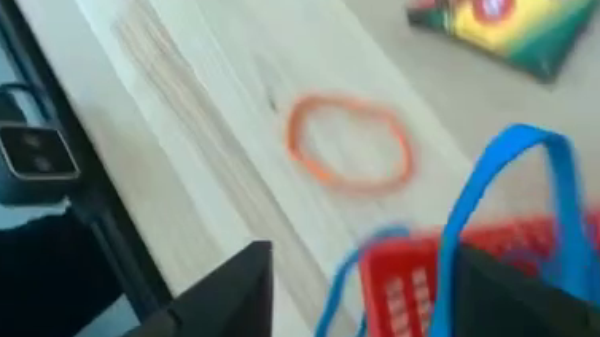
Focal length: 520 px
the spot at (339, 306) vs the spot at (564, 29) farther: the spot at (339, 306)
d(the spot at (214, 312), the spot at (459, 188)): 18 cm
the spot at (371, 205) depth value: 25 cm
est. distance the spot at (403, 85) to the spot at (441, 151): 4 cm
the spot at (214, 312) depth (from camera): 7 cm
